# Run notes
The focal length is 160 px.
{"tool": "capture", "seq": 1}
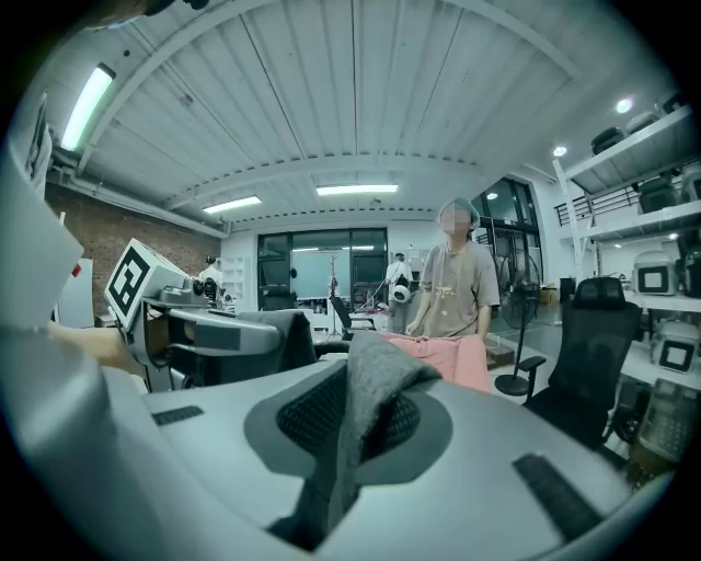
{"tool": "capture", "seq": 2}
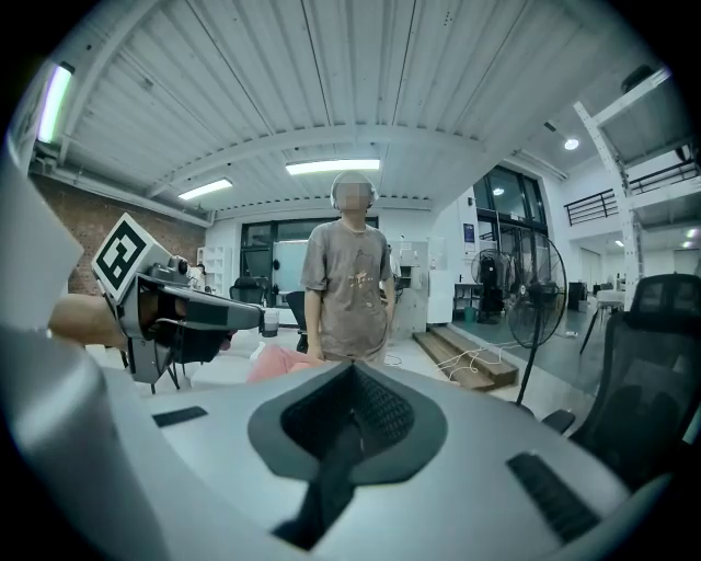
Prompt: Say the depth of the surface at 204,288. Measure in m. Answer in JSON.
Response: {"result_m": 3.3}

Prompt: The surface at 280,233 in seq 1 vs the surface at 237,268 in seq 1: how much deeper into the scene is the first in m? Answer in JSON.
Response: {"result_m": 0.6}

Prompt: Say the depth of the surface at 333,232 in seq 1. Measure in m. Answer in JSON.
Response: {"result_m": 4.4}

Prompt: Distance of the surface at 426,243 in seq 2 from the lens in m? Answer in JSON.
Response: {"result_m": 3.1}

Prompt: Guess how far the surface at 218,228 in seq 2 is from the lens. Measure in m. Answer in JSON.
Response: {"result_m": 3.7}

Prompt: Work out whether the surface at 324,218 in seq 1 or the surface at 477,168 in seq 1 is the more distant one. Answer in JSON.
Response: {"result": "surface at 324,218 in seq 1"}

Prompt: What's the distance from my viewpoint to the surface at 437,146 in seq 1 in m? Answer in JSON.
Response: {"result_m": 1.7}

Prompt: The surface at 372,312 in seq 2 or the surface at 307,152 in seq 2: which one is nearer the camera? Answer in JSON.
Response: {"result": "surface at 372,312 in seq 2"}

